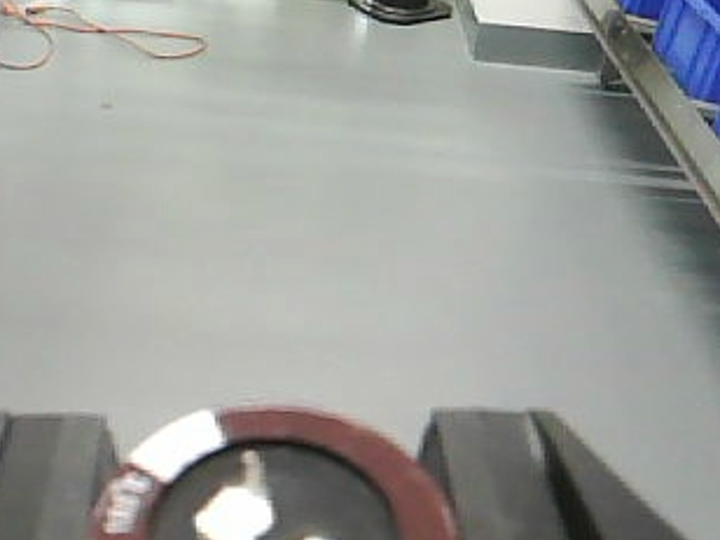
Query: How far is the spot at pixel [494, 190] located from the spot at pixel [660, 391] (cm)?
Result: 66.9 cm
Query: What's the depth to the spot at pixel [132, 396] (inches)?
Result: 69.5 in
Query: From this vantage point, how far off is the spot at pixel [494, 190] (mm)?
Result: 2471 mm
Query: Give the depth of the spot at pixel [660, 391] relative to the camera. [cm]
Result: 194.4 cm
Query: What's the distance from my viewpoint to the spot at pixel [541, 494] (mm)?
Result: 107 mm
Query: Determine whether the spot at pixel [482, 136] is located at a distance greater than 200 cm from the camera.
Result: Yes
